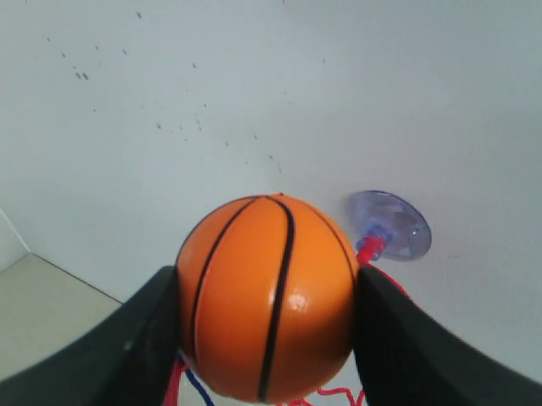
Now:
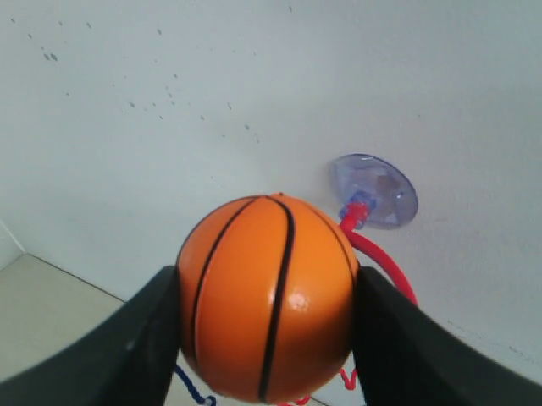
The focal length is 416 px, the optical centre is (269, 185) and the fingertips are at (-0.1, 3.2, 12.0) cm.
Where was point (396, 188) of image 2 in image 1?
[412, 224]
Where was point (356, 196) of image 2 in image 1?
[373, 230]
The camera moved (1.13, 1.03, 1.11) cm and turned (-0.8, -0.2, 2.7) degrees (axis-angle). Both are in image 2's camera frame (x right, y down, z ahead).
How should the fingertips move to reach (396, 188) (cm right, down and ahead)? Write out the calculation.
In image 1: (412, 224)
Lens distortion: small
With the camera's turn undone = (412, 224) rotated by (0.8, 0.2, -2.7) degrees = (415, 211)
Shift in y = 211 - 188 = 23 px
Pixels from centre = 211 - 185 = 26 px
Depth = (focal length * move down - pixels from centre * move ahead) / shift = (416 * 1.03 - 26 * 1.11) / 23 = (428.48 - 28.86) / 23 = 399.62 / 23 = 17.4 cm
Right of the camera = (x - centre x) * depth / focal length = (396 - 269) * 17.4 / 416 = 5.3 cm
Down from the camera = (y - centre y) * depth / focal length = (188 - 185) * 17.4 / 416 = 0.1 cm
Offset = (right, down, depth) - fingertips = (5.3, 0.1, 17.4) - (-0.1, 3.2, 12.0) = (5.4, -3.1, 5.4) cm
Between the fingers? no
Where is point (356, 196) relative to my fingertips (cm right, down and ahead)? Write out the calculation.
In image 1: (373, 230)
Lens distortion: small
With the camera's turn undone = (373, 230) rotated by (0.8, 0.2, -2.7) degrees = (376, 219)
Shift in y = 219 - 196 = 23 px
Pixels from centre = 219 - 185 = 34 px
Depth = (focal length * move down - pixels from centre * move ahead) / shift = (416 * 1.03 - 34 * 1.11) / 23 = (428.48 - 37.74) / 23 = 390.74 / 23 = 17.0 cm
Right of the camera = (x - centre x) * depth / focal length = (356 - 269) * 17.0 / 416 = 3.6 cm
Down from the camera = (y - centre y) * depth / focal length = (196 - 185) * 17.0 / 416 = 0.4 cm
Offset = (right, down, depth) - fingertips = (3.6, 0.4, 17.0) - (-0.1, 3.2, 12.0) = (3.7, -2.8, 5.0) cm
Between the fingers? no
